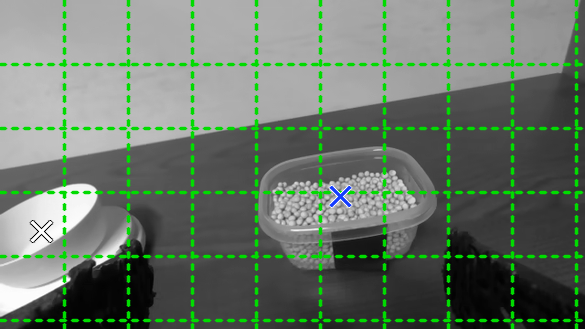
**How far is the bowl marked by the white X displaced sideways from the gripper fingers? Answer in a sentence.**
The off-center distance of the bowl marked by the white X from the gripper centerline is 11.1 in left.

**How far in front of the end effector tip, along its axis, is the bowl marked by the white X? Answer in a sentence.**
The remaining forward travel before the fingers are even with the bowl marked by the white X is 7.8 in.

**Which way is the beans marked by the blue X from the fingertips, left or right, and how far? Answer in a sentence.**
The lateral shift required before the jaws line up with the beans marked by the blue X is 2.0 in right.

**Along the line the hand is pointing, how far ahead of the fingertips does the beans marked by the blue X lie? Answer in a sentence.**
Depth-wise, along the approach, the beans marked by the blue X lies in front of the fingers by 7.4 in.

